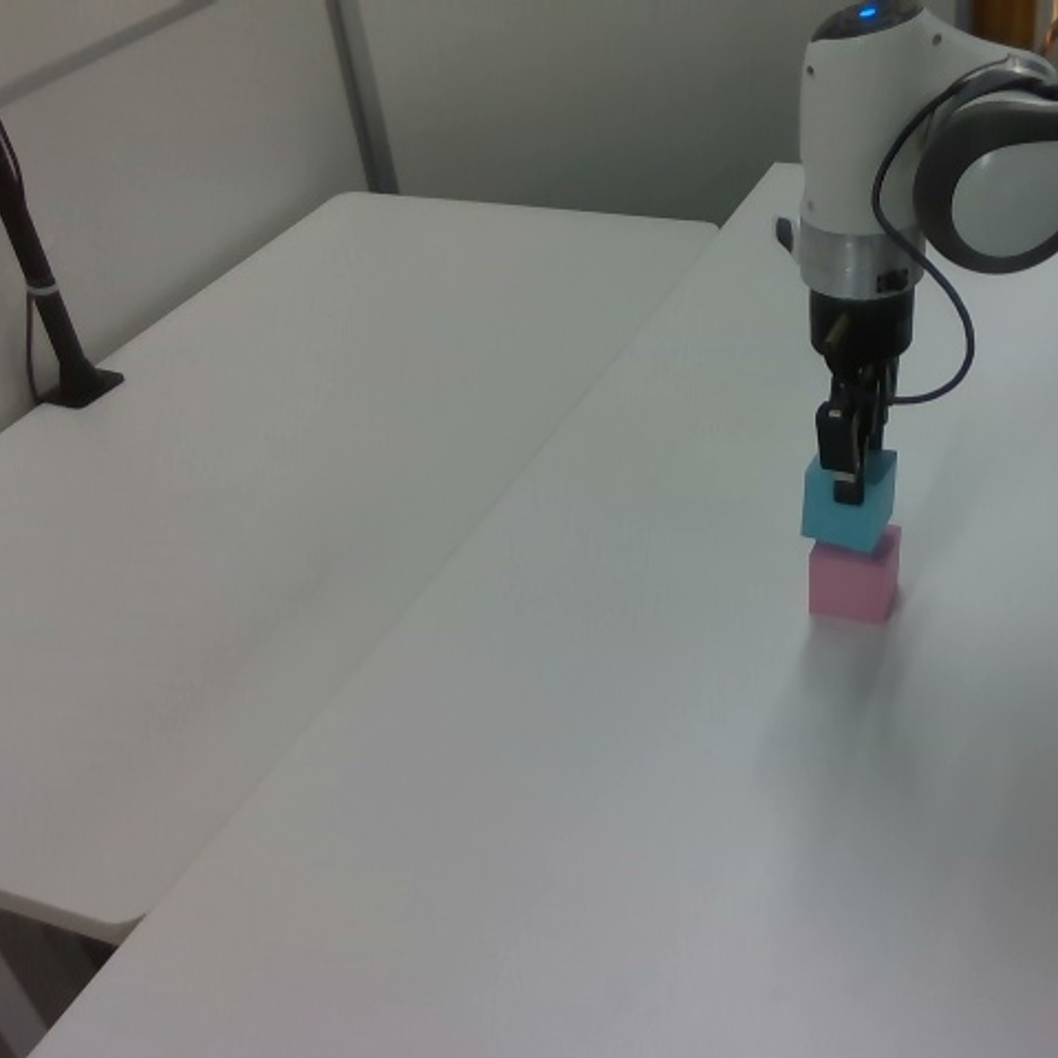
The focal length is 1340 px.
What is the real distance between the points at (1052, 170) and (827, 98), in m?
0.160
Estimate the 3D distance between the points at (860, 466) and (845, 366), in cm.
8.5
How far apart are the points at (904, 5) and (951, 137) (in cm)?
12.0
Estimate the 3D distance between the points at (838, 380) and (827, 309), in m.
0.055
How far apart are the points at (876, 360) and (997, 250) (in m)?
0.174
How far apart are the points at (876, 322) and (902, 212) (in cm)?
8.1
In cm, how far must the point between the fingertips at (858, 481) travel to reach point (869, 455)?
2.7
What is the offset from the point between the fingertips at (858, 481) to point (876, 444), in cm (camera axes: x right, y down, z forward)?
1.4, -3.0, 0.4
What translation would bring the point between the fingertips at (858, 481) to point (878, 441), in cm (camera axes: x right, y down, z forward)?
1.6, -3.1, 0.2
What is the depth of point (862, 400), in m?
0.980
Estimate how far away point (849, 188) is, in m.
0.878
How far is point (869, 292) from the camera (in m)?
0.916
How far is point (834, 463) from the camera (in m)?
0.991
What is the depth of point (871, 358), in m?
0.953
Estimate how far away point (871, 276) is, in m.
0.909
